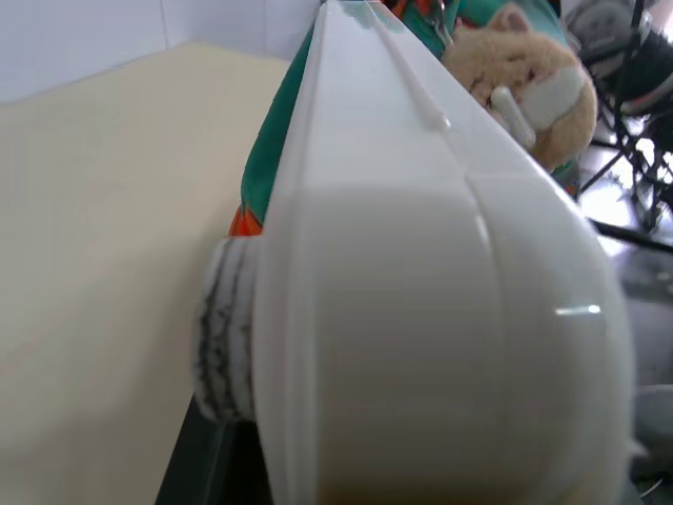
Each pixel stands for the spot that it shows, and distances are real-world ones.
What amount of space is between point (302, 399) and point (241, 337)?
1.2cm

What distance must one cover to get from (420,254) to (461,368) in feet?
0.053

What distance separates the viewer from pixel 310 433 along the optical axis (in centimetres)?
5.4

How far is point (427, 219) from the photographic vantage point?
0.060 metres

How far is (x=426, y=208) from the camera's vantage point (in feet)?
0.199

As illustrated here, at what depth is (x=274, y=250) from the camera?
61 millimetres

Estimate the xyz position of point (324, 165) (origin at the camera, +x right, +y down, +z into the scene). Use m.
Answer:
(-0.002, -0.015, 0.068)

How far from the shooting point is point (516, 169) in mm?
69

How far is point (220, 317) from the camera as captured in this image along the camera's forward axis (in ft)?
0.194

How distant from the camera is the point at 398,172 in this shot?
6.8cm

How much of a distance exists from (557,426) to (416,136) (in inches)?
2.13

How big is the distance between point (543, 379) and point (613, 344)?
0.038 ft

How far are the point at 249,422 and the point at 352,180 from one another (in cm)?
4.2

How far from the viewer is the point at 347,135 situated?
7.8 centimetres

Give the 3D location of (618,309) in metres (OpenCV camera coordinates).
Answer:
(0.040, 0.008, 0.057)

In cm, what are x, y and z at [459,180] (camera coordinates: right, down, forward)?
(1.9, -1.2, 6.5)

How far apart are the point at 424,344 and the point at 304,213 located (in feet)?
0.082

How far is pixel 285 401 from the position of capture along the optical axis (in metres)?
0.055
